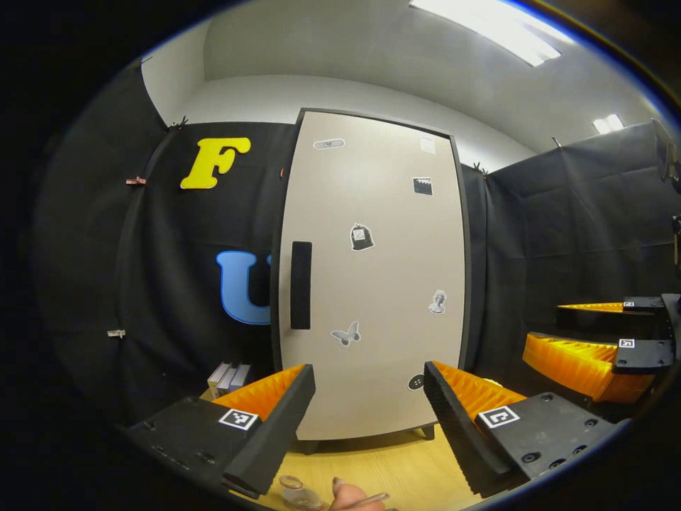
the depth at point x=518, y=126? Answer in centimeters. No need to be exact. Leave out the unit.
130
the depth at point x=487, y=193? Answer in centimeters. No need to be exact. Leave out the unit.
112
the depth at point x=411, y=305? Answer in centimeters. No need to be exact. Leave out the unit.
41
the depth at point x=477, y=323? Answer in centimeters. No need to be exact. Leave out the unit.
100
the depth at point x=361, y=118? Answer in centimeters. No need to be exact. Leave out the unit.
45
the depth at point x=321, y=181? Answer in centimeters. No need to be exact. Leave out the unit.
41
